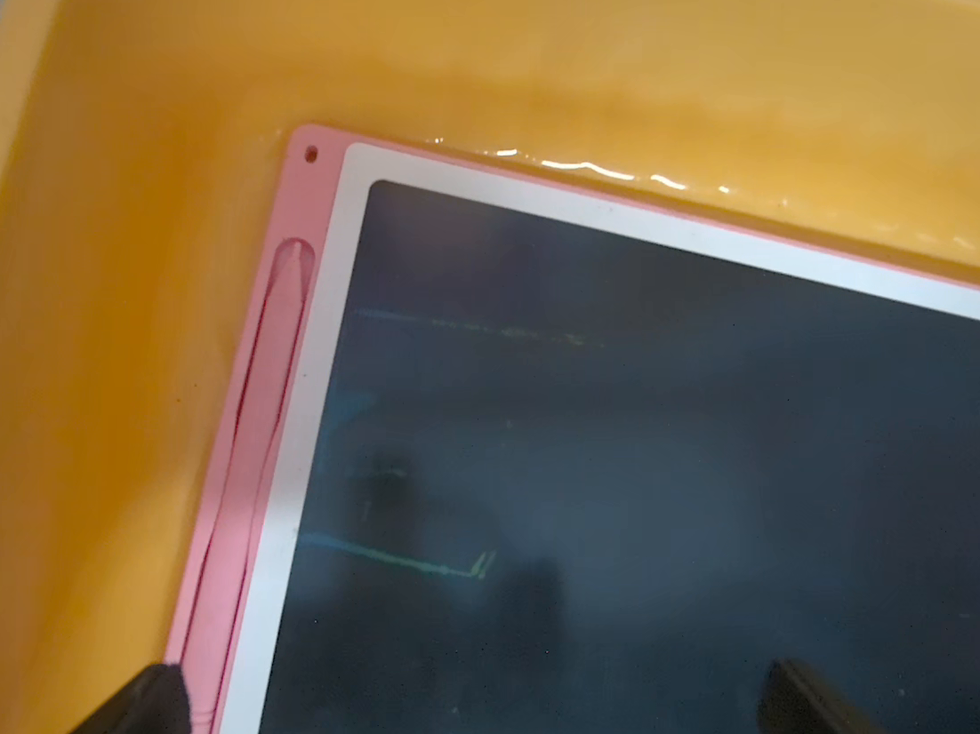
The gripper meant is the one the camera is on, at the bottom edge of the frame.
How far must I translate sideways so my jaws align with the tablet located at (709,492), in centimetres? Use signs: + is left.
-6.3
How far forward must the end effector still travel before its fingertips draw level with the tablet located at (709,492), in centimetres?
7.0
